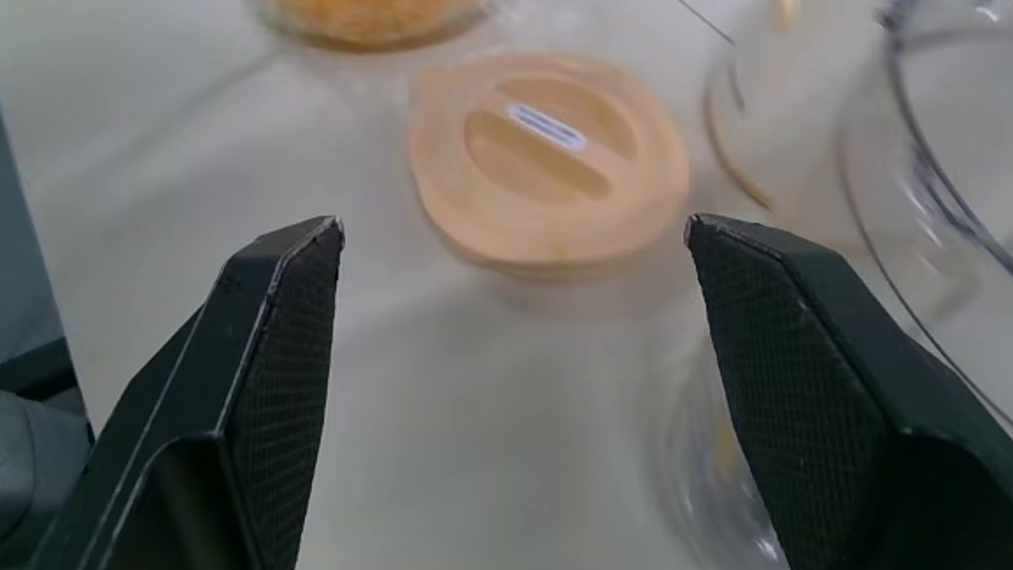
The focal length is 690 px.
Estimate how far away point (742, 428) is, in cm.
8.6
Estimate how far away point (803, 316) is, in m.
0.070
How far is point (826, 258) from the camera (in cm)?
7.8
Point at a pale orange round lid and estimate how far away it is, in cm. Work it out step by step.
Position in the image: (547, 160)
Edges: (410, 163), (687, 163)
Span in pixels = 687 - 410 = 277 px
Real span ≈ 12.4 cm
Distance = focal length × real span / span in pixels = 690 × 12.4 / 277 = 30.9 cm
